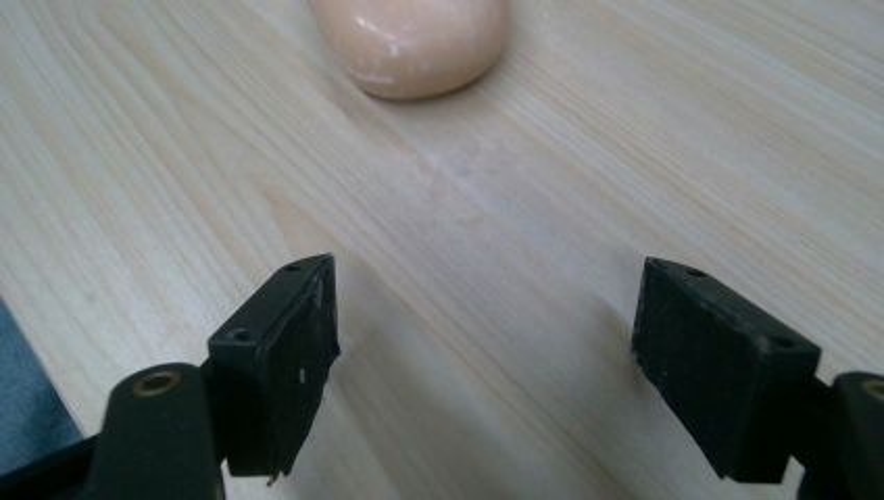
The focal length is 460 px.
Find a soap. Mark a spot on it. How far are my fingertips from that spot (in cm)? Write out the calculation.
Where the fingertips would meet: pixel (477, 276), depth: about 11.2 cm
Soap: pixel (418, 40), depth: about 11.7 cm
Ahead = object depth - fingertip depth = 11.7 - 11.2 = 0.5 cm
Right of the fingertips: about -1.5 cm
Down from the fingertips: about -6.1 cm
Distance = sqrt(ahead^2 + right^2 + down^2) = sqrt(0.5^2 + (-1.5)^2 + (-6.1)^2) = 6.3 cm
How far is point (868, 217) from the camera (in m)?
0.116
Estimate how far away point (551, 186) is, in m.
0.124
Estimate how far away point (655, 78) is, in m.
0.136
